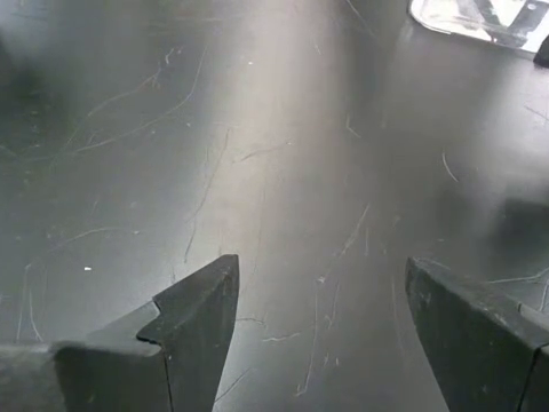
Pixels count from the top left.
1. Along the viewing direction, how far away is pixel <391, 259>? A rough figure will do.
23 centimeters
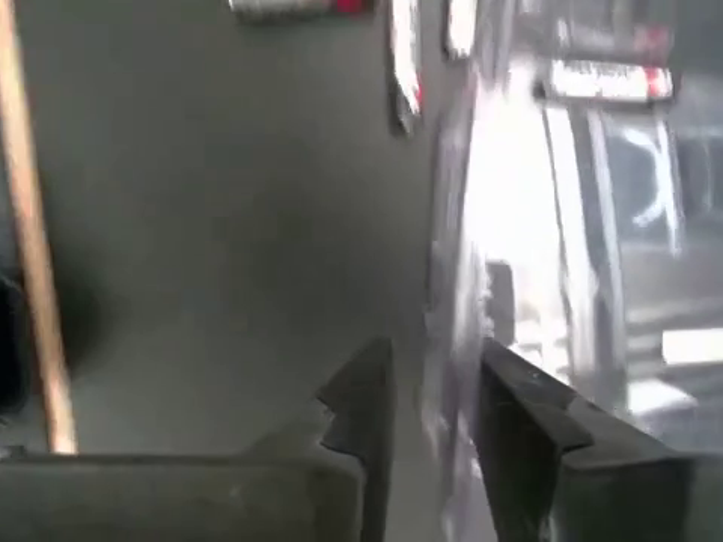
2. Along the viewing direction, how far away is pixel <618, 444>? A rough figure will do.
6 centimeters
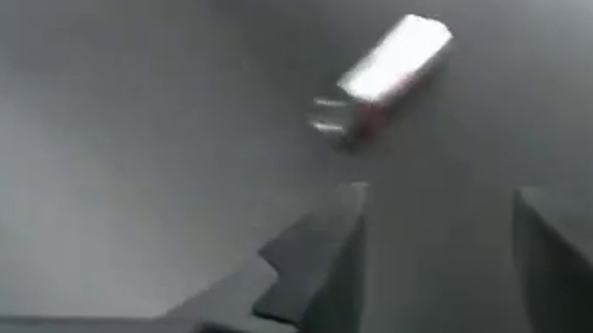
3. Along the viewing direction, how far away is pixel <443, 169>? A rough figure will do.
20 centimeters
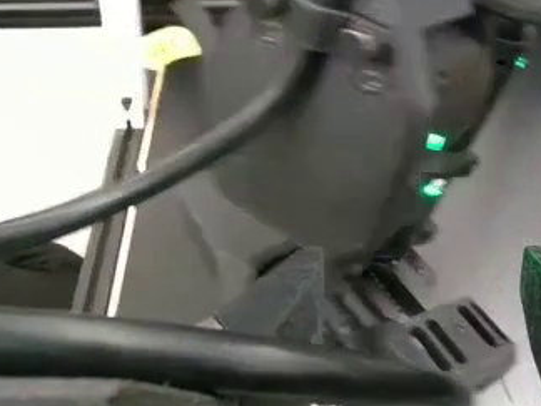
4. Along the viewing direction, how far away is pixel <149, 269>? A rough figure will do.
35 centimeters
